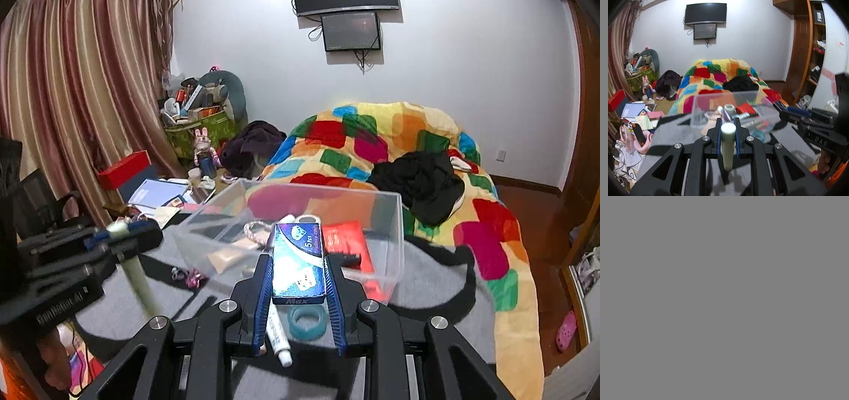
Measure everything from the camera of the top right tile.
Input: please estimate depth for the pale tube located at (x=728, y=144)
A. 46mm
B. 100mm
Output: B
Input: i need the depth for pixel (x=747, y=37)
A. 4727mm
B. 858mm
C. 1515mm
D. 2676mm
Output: C
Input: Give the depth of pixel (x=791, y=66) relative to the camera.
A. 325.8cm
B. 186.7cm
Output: B
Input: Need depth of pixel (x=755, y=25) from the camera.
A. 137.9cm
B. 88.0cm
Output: A
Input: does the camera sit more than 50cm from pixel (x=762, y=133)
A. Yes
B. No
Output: B
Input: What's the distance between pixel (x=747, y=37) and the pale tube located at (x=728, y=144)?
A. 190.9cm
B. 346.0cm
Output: A
